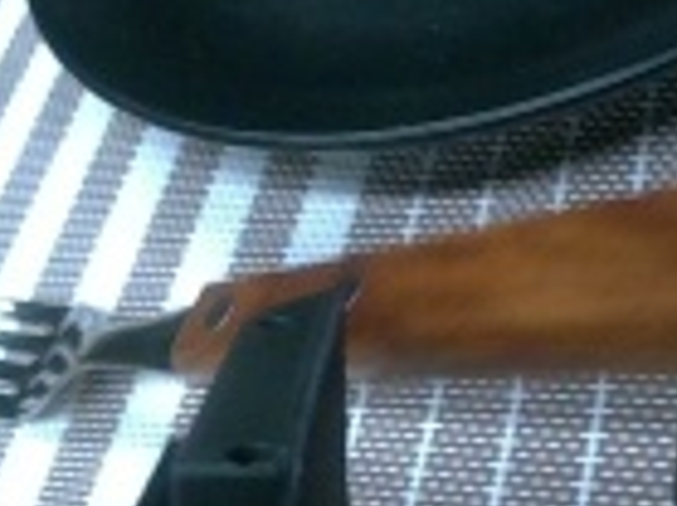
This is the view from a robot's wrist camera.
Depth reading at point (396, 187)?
19.0 centimetres
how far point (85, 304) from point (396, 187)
6.5 centimetres
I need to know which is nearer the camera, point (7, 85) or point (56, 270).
Point (56, 270)
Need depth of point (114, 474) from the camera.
18.1 centimetres
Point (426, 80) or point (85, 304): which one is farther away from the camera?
Point (85, 304)
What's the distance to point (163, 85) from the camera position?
19.5 centimetres
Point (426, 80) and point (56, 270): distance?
8.7 centimetres
